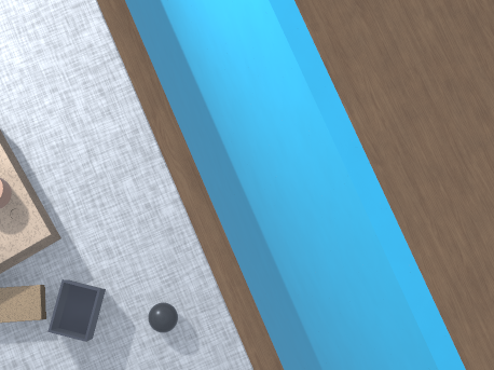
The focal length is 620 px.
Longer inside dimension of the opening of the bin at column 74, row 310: 6.7 centimeters
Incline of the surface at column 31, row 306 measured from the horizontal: 0°
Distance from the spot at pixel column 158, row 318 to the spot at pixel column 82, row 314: 11.9 centimeters
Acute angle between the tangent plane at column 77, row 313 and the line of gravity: 90°
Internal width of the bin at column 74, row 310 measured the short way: 4.8 centimeters
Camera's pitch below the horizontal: 79°
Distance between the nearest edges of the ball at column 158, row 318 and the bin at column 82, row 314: 7.1 centimeters
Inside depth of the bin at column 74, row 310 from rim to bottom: 5.1 centimeters
